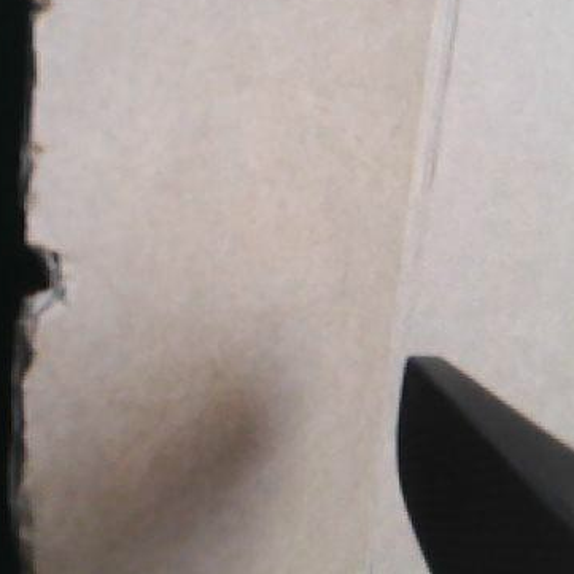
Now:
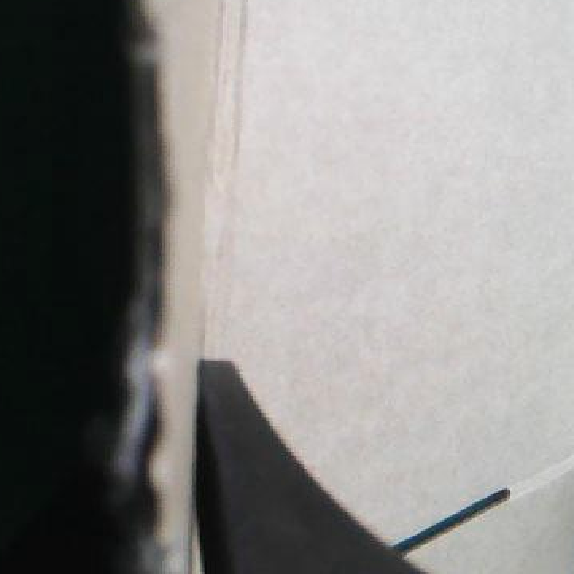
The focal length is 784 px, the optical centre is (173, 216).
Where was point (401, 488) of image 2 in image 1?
hidden
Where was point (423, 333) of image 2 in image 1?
[573, 362]
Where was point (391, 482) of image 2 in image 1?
hidden
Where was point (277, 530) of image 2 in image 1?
on the gripper
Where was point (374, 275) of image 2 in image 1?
[534, 302]
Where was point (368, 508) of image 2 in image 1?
hidden
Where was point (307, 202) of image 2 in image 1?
[484, 228]
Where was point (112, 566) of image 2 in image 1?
on the gripper
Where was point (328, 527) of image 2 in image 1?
on the gripper
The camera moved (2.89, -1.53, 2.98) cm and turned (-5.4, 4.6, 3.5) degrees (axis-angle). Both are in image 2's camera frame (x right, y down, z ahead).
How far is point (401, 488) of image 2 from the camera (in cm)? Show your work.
In image 1: hidden, so can't triangulate
Estimated depth ≈ 19.4 cm
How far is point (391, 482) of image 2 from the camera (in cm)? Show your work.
In image 1: hidden, so can't triangulate
Estimated depth ≈ 19.1 cm
